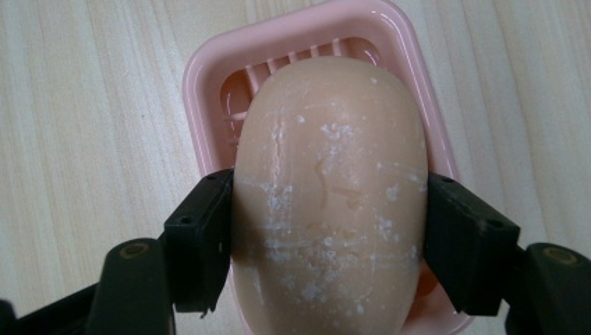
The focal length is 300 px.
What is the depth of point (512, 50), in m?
0.131
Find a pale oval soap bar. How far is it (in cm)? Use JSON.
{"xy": [329, 198], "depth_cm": 7.2}
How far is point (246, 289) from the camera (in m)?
0.080
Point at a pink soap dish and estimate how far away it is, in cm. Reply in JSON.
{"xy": [361, 31], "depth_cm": 10.7}
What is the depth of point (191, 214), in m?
0.068
